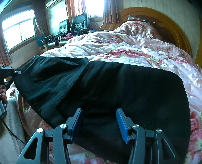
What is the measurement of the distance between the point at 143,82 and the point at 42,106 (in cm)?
22.4

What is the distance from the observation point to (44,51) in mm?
2227

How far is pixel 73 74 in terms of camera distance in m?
0.233

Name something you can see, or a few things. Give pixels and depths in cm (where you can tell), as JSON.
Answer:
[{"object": "cable", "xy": [12, 133]}, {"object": "wooden headboard", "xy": [160, 16]}, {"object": "pink floral quilt", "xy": [126, 48], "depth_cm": 42.3}]

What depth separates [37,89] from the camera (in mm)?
199

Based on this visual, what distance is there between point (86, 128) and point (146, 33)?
135.1cm

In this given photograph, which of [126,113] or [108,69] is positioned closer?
[126,113]

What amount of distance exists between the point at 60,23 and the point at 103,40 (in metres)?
2.504

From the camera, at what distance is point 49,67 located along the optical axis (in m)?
0.252

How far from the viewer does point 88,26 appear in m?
1.681

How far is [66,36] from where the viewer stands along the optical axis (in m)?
1.714

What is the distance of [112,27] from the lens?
5.049 ft

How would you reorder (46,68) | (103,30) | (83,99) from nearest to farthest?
1. (83,99)
2. (46,68)
3. (103,30)

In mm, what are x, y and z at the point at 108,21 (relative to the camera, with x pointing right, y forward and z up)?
(161, 1415, 1317)

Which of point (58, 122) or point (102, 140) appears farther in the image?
point (58, 122)

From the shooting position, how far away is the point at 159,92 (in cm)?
11.1

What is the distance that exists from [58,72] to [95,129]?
0.228 metres

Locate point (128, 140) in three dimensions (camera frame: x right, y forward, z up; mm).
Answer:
(26, 59, -54)
